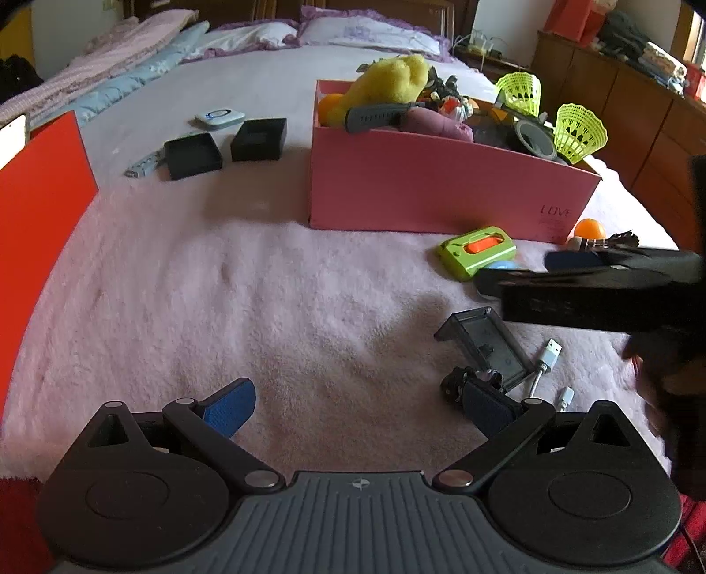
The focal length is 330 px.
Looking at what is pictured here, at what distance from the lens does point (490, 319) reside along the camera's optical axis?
0.739 feet

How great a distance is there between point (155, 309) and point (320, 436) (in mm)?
144

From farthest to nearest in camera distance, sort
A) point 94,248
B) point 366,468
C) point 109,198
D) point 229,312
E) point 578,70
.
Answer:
point 578,70, point 109,198, point 94,248, point 229,312, point 366,468

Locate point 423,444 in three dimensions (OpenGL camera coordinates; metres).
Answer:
(0.034, -0.077, -0.167)

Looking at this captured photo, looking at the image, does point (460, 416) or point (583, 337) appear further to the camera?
point (583, 337)

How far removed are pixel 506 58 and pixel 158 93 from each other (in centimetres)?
178.6

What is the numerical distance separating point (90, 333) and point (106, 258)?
81 millimetres

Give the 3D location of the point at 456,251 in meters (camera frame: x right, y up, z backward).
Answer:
(0.075, 0.041, -0.250)

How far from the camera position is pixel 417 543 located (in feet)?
0.141

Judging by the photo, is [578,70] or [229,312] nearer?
[229,312]

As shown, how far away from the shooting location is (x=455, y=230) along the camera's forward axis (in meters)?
0.284

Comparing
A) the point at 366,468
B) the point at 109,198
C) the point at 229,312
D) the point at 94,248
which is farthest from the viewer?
the point at 109,198

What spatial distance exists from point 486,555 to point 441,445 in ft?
0.449

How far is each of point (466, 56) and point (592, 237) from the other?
1.605 meters

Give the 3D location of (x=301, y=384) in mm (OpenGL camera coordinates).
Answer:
(-34, -46, -182)

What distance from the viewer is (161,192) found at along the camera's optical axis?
0.289 meters

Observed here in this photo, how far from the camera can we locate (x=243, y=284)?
0.223 m

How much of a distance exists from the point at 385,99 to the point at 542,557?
0.274 m

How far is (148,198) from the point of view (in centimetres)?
28.1

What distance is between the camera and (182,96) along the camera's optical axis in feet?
1.843

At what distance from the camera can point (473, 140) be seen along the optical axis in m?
0.234

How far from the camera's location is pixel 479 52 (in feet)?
4.204

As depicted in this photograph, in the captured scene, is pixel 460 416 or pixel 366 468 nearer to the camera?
pixel 366 468
